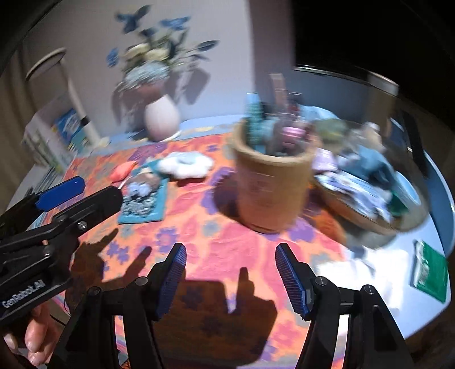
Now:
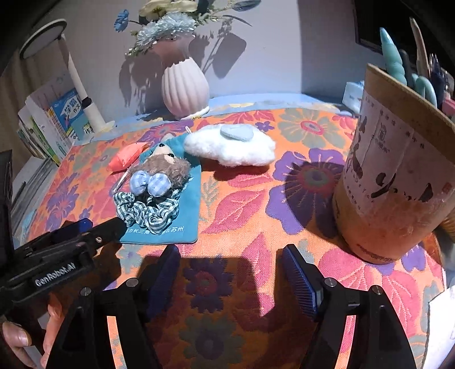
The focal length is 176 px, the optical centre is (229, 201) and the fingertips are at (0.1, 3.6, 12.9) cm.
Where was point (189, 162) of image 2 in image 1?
[161, 176]
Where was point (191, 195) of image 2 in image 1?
[162, 195]
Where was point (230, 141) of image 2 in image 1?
[182, 164]
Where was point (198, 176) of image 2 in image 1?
[167, 184]
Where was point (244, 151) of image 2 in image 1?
[188, 170]
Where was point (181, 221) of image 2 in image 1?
[156, 209]
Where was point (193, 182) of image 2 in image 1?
[163, 188]
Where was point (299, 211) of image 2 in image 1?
[219, 202]
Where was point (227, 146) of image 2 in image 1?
[180, 168]
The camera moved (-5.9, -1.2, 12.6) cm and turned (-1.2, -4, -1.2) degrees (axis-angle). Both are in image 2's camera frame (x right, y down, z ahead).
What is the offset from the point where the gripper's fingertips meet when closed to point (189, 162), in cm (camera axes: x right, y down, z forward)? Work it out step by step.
Same point in image 1: (161, 176)
Lens distortion: too large to triangulate
Estimated depth: about 17.5 cm
Right of the camera: about -4.2 cm
Down from the camera: about -4.1 cm
Offset = (right, down, depth) - fingertips = (-4.2, -4.1, 17.5) - (0.1, 3.6, 12.9) = (-4.3, -7.7, 4.6) cm
If I closed now, would that point be between the fingertips? no
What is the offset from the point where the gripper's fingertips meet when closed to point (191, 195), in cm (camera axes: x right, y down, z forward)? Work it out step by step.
Same point in image 1: (162, 195)
Lens distortion: too large to triangulate
Estimated depth: about 16.0 cm
Right of the camera = (x - centre x) * depth / focal length = (191 - 229) * 16.0 / 176 = -3.5 cm
Down from the camera = (y - centre y) * depth / focal length = (195 - 201) * 16.0 / 176 = -0.5 cm
Offset = (right, down, depth) - fingertips = (-3.5, -0.5, 16.0) - (0.1, 3.6, 12.9) = (-3.6, -4.1, 3.1) cm
If I closed now, would that point be between the fingertips? no
